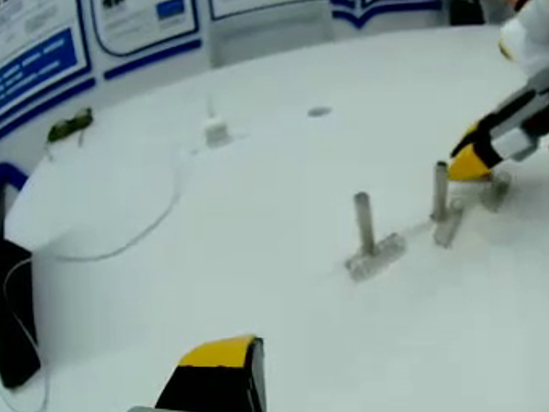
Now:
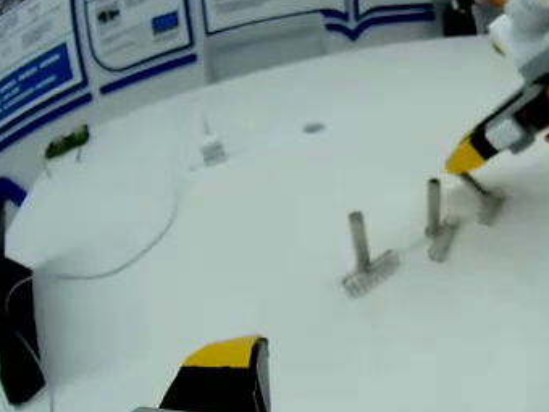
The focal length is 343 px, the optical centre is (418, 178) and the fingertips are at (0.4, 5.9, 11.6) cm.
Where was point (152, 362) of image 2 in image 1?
[151, 346]
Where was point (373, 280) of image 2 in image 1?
[377, 264]
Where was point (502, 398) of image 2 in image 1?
[505, 389]
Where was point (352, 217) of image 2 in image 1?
[358, 198]
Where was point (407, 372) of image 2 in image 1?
[410, 359]
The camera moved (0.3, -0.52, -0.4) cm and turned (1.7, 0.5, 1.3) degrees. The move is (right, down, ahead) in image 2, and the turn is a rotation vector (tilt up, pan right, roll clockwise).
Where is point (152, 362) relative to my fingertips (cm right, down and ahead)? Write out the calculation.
Same point in image 1: (151, 346)
Lens distortion: too large to triangulate
Depth ≈ 18.2 cm
Right of the camera ≈ -21.3 cm
Down from the camera ≈ 14.8 cm
From the fingertips = (right, down, depth) - fingertips = (-21.3, 14.8, 18.2) - (0.4, 5.9, 11.6) = (-21.7, 8.9, 6.6) cm
Is that point where the fingertips would close? no
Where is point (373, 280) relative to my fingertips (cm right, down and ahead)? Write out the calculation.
Same point in image 1: (377, 264)
Lens distortion: small
Corrected for the turn = (377, 264) rotated by (-1.7, -0.5, -1.3) degrees = (376, 276)
Shift in y = 276 - 280 = -4 px, too small to triangulate
Depth ≈ 27.4 cm
Right of the camera ≈ -3.8 cm
Down from the camera ≈ 8.5 cm
From the fingertips = (right, down, depth) - fingertips = (-3.8, 8.5, 27.4) - (0.4, 5.9, 11.6) = (-4.2, 2.6, 15.8) cm
Is that point where the fingertips would close? no
